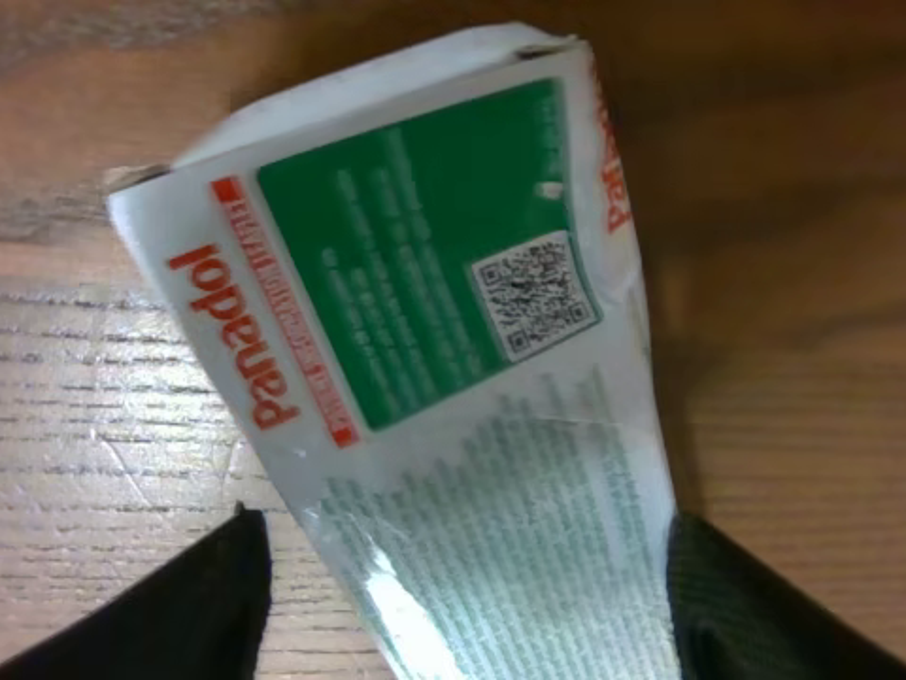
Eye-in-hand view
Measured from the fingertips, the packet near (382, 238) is 5.4 centimetres away.
